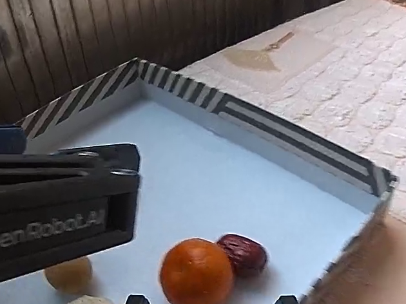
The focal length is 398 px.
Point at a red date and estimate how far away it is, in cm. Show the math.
Position in the image: (242, 254)
Edges: (233, 233), (257, 275)
Apparent size = √((257 − 233)² + (275 − 233)²) = 48 px
True size ≈ 2.4 cm
Distance = focal length × true size ÷ apparent size = 398 × 2.4 ÷ 48 = 19.9 cm
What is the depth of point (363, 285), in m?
0.19
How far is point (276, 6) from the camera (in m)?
0.61
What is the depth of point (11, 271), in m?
0.07
